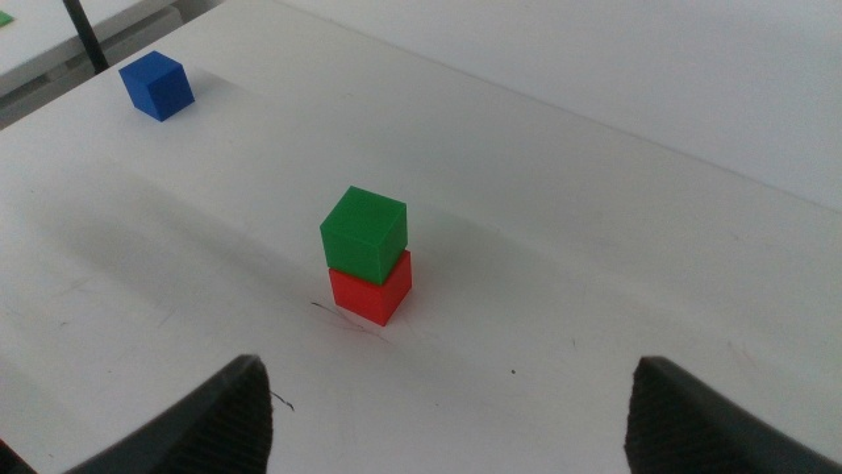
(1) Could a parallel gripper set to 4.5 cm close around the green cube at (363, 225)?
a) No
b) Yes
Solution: a) No
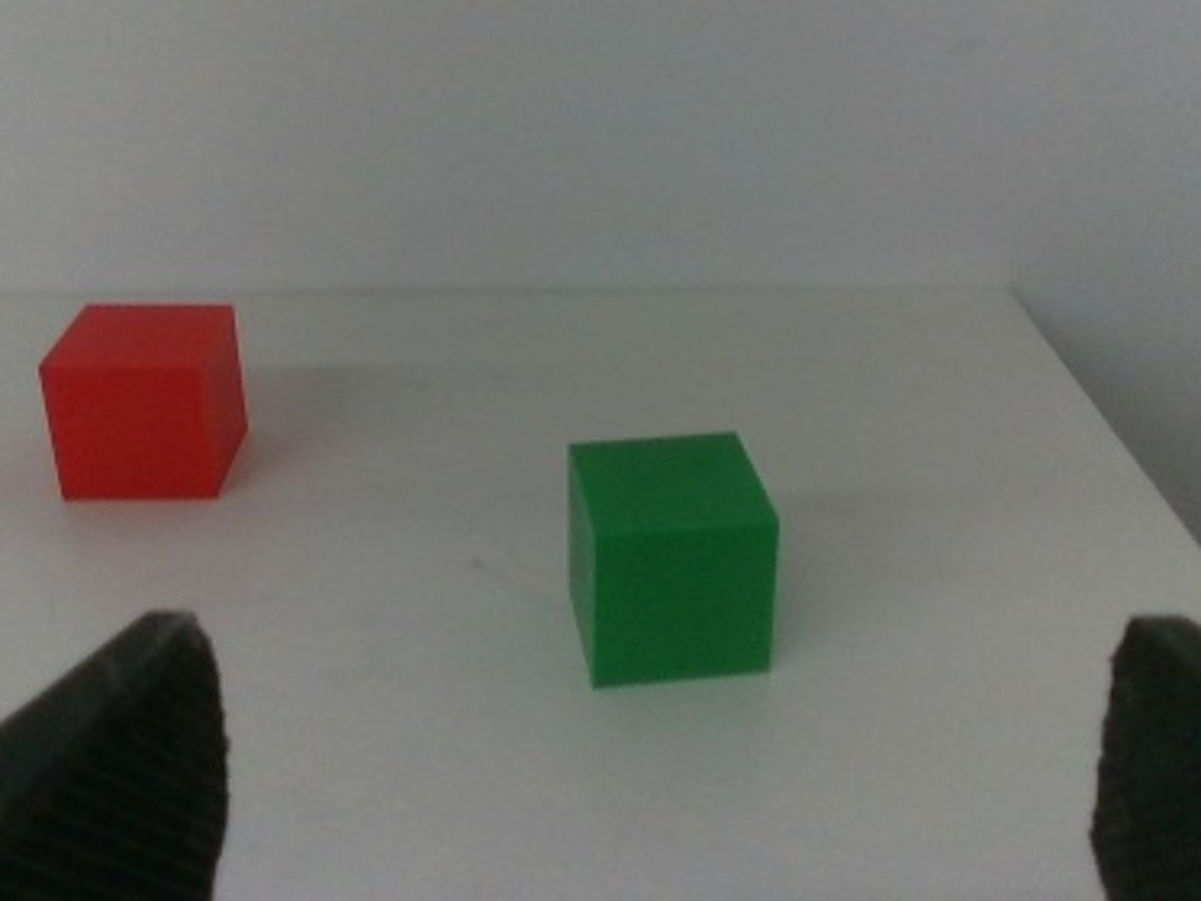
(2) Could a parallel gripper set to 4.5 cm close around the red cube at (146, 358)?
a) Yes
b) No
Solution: b) No
